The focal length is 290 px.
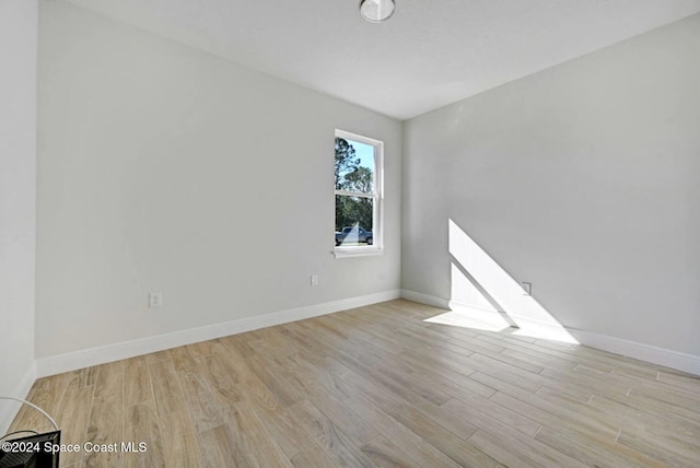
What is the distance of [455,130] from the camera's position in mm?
3623

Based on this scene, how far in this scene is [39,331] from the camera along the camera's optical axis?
1979 millimetres

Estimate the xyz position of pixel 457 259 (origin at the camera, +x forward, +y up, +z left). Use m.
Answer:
(3.61, -0.32, -1.33)

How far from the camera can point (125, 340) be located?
89.7 inches

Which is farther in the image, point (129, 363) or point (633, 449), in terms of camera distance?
point (129, 363)

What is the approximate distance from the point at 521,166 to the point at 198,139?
3.17 m

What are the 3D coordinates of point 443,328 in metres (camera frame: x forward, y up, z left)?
(3.03, -0.98, -0.97)

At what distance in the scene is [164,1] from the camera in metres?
2.05

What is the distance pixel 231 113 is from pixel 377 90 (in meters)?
1.62

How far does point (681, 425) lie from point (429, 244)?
2644 mm

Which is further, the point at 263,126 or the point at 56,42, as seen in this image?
the point at 263,126

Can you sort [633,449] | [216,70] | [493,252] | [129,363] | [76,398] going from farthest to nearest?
[493,252] > [216,70] > [129,363] > [76,398] > [633,449]

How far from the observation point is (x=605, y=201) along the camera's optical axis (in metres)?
2.51

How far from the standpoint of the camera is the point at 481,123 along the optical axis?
3359 mm

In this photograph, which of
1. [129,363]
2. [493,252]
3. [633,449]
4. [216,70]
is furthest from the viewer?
[493,252]

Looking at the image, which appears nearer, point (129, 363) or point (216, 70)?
point (129, 363)

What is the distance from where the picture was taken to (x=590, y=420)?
1583mm

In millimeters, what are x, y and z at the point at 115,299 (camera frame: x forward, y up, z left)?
(2240, -500, 1801)

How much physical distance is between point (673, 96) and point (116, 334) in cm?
463

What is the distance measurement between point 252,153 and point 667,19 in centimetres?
351

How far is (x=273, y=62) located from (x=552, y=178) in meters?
2.90

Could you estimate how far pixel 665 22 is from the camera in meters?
2.21

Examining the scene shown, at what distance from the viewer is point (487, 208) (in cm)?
332
